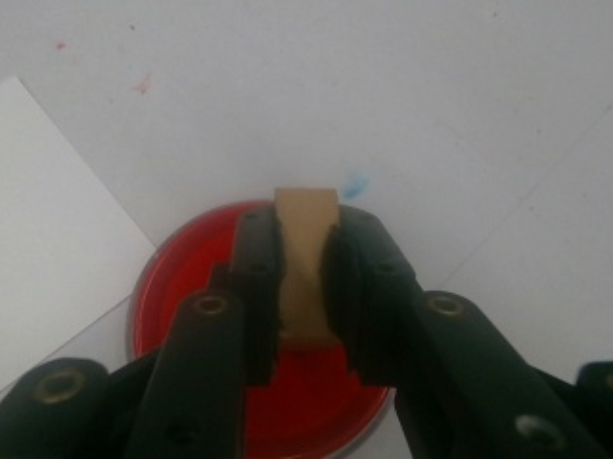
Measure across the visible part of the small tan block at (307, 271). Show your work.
Physical size ≈ 3.8 cm
Edge pixels: (306, 188), (308, 346)
Apparent size = √((308 − 306)² + (346 − 188)²) = 158 px
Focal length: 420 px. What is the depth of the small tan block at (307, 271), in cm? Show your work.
Distance = focal length × physical size / apparent size = 420 × 3.8 / 158 = 10.1 cm
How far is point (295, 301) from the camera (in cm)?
9.4
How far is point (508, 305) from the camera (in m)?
0.140
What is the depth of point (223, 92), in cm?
17.2
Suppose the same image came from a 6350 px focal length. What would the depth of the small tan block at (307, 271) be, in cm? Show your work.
Distance = focal length × physical size / apparent size = 6350 × 3.8 / 158 = 152.7 cm
